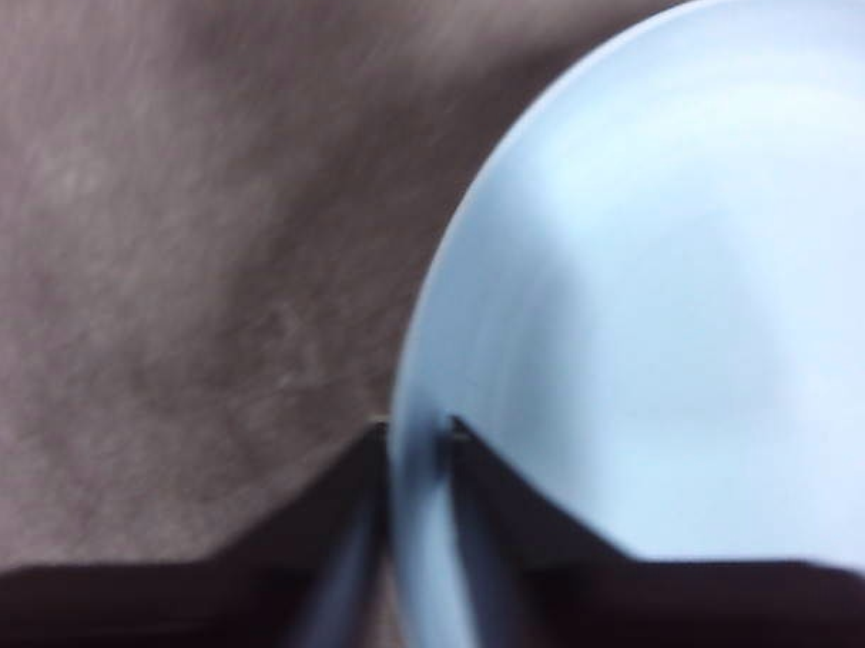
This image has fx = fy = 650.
The plate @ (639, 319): nearer than 3 cm to the end effector's fingertips?
=> No
